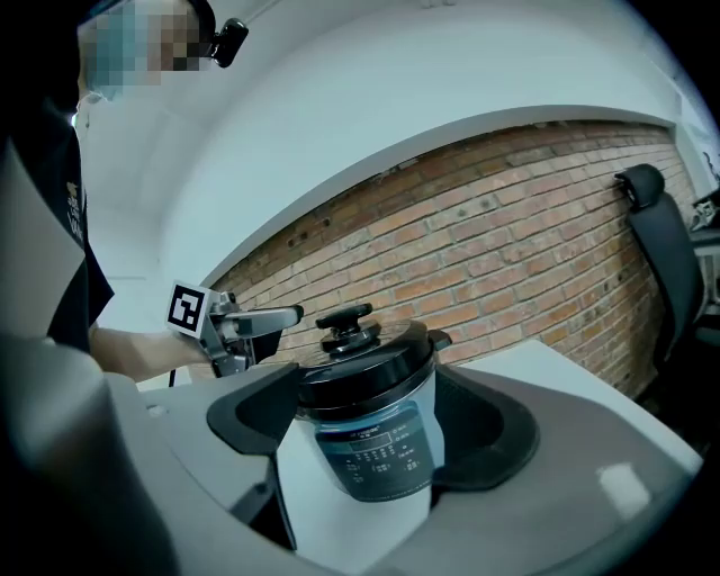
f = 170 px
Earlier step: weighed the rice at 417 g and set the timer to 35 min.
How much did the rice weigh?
417 g
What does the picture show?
A wide-angle view past gripper jaws of a cooker in a room with a brick wall, with a masked person at the left.
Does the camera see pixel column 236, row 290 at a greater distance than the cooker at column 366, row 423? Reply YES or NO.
YES
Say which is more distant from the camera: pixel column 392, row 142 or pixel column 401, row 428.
pixel column 392, row 142
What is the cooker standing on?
The cooker is on a white table.
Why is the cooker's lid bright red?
The cooker's lid is black, not red.
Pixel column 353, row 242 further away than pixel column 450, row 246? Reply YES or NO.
YES
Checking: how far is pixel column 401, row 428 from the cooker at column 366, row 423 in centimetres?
around 3.6 cm
